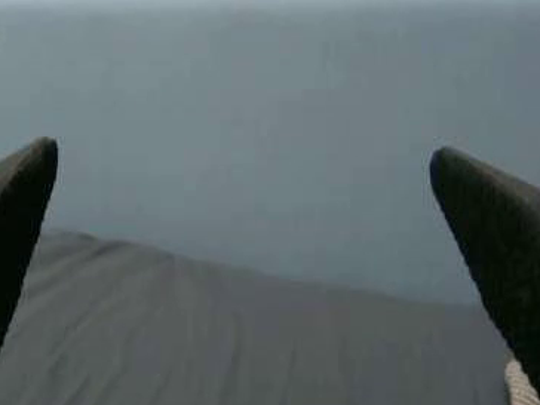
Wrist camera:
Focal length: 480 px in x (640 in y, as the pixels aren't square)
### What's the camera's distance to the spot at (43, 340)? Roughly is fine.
588mm

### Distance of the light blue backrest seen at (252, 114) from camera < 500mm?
no

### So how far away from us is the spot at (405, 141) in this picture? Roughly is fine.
769mm

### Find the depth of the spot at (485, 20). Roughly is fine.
721mm

